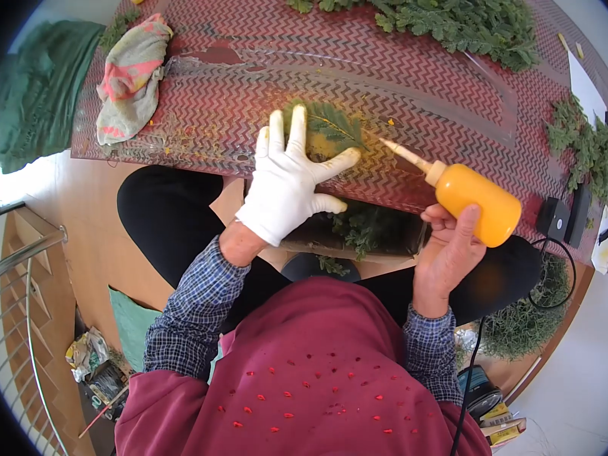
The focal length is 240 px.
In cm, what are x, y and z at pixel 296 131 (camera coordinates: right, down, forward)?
(-1.1, -11.9, 27.3)

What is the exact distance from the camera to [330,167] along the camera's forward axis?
275 millimetres

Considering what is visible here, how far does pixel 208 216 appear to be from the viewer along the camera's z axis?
38.1cm

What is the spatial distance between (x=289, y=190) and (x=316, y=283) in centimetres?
18.4

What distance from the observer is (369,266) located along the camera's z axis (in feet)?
2.580

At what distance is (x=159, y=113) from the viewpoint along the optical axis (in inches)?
12.72

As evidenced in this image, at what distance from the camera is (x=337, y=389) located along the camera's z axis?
0.684 ft

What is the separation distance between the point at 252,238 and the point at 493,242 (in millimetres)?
264

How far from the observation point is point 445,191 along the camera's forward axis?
0.216 metres

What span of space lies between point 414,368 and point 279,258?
1.918 feet

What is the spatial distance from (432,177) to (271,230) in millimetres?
187

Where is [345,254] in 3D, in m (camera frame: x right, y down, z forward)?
(0.100, 0.063, 0.556)

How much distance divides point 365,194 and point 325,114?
12.8 cm

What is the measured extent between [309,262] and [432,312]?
0.568 m

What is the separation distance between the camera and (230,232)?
0.258 metres

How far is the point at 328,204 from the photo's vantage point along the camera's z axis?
0.989 ft

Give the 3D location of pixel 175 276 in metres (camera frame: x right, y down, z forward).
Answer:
(-0.209, 0.077, 0.334)

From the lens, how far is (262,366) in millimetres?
221
